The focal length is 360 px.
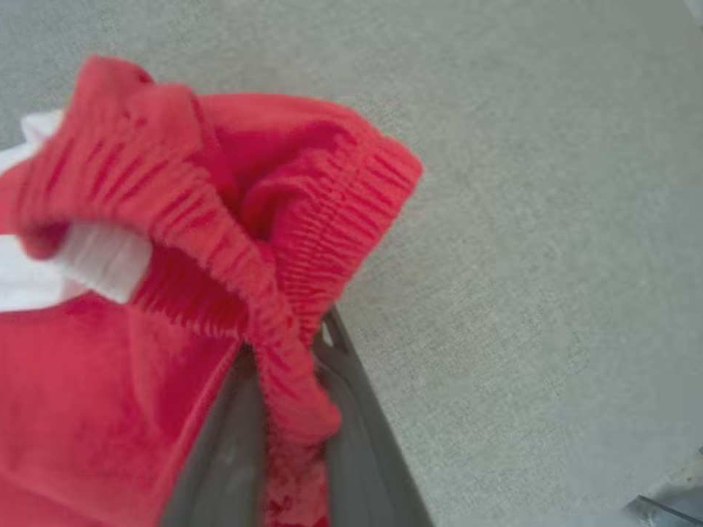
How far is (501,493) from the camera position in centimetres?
19.7

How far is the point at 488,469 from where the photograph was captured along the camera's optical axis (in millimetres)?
195

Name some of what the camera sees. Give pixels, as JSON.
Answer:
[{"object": "ribbed elastic waistband", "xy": [285, 410]}]

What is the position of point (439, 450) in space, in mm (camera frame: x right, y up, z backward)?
(44, -95, -189)

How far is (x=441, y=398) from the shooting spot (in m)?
0.183

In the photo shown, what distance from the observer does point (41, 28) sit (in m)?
0.146

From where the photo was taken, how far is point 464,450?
19.3cm

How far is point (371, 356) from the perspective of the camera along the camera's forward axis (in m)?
0.174

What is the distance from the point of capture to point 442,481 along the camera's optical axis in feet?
0.621

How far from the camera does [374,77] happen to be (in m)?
0.162
